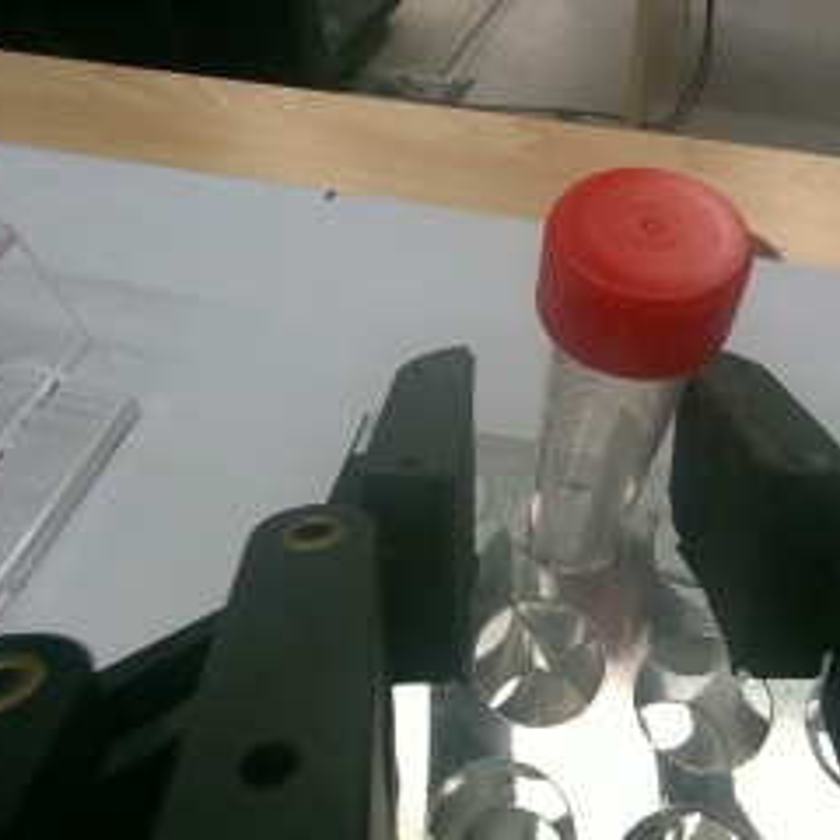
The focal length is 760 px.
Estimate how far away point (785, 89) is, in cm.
166.2
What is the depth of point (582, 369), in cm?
6.9
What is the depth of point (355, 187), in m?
0.34
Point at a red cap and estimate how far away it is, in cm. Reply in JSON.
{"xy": [649, 250], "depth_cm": 7.3}
